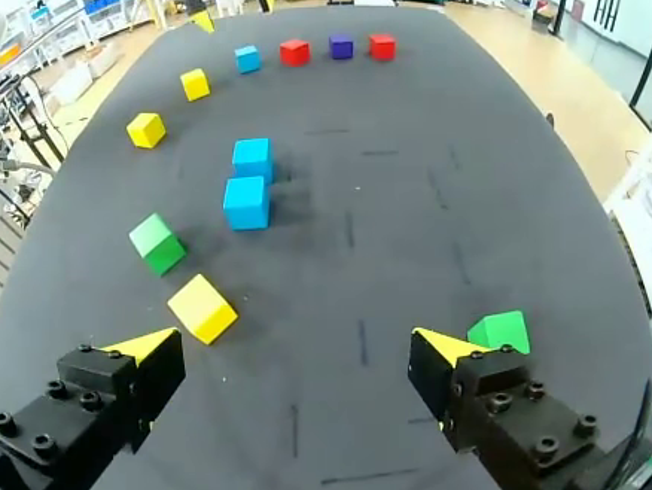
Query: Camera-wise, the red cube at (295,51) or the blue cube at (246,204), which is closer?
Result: blue cube
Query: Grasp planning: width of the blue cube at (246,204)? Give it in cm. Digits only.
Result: 3.4
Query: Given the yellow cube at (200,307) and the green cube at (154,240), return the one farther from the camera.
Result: green cube
